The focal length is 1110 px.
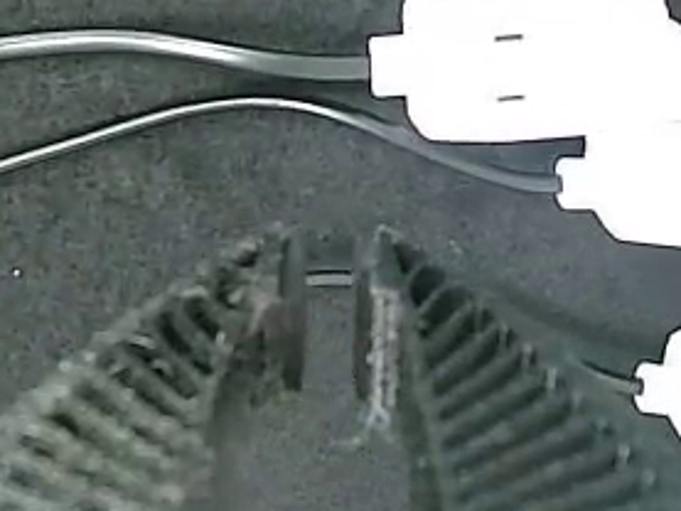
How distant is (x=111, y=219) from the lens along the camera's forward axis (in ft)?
0.820

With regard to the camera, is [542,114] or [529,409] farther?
[542,114]

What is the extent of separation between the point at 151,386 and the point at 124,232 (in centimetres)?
14.9

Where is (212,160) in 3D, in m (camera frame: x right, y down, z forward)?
(-0.028, -0.021, 0.245)

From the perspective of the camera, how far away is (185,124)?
0.243m

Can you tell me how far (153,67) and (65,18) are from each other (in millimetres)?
21

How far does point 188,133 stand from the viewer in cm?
24.3

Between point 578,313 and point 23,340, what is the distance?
0.416 ft

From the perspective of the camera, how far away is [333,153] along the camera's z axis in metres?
0.245

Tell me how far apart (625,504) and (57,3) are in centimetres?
18.1

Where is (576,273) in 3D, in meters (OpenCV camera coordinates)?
(0.054, 0.004, 0.254)

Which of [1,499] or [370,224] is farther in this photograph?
[370,224]

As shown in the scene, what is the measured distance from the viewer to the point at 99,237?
0.251 meters

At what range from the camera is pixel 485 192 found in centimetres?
24.8

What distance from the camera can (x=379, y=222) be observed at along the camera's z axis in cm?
25.0

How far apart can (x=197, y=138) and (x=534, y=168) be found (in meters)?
0.075

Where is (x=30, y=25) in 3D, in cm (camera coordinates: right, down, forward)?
(-6.5, -4.9, 23.6)

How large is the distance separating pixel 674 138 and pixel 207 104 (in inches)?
3.89

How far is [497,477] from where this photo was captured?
0.095 metres

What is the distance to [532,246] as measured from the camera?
252mm
